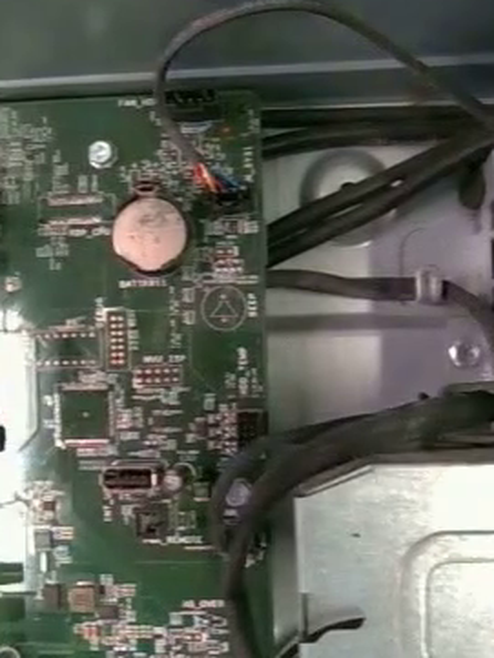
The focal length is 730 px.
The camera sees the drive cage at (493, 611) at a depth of 110 millimetres.
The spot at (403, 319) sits 210 millimetres from the camera.
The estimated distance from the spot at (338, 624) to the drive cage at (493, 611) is 25 millimetres.
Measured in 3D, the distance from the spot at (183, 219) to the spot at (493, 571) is 123 millimetres.
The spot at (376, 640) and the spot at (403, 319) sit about 115 millimetres from each other.
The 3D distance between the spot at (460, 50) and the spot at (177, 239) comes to 87 millimetres.
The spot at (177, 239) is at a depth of 197 millimetres.
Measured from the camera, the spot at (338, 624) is 112 millimetres away.
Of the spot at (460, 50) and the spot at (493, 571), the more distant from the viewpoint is the spot at (460, 50).
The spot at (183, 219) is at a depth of 197 millimetres.
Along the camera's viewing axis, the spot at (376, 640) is 112 millimetres out.
